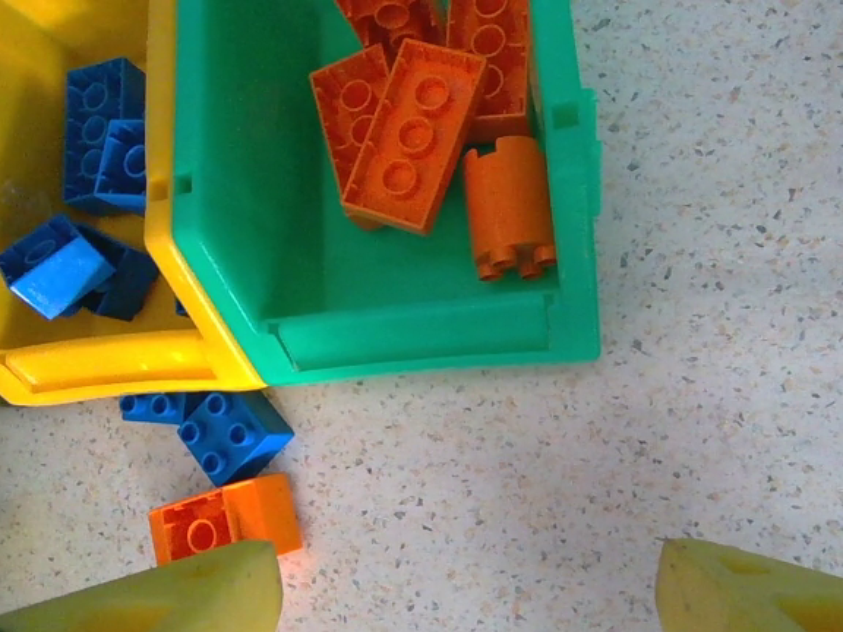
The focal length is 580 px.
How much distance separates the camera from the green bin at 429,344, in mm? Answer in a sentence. From where the picture was taken, the green bin at 429,344 is about 188 millimetres away.
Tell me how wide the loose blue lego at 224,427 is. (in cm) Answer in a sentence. The loose blue lego at 224,427 has a width of 3.5 centimetres.
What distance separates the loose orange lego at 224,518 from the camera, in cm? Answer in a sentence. Relative to the camera, the loose orange lego at 224,518 sits at a depth of 22.1 centimetres.
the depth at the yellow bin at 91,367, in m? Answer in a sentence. The distance from the camera to the yellow bin at 91,367 is 0.220 metres.
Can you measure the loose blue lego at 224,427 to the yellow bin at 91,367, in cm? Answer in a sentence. The distance of the loose blue lego at 224,427 from the yellow bin at 91,367 is about 5.6 centimetres.
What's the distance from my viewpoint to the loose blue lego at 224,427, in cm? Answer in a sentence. Along the camera's viewing axis, the loose blue lego at 224,427 is 22.6 centimetres out.
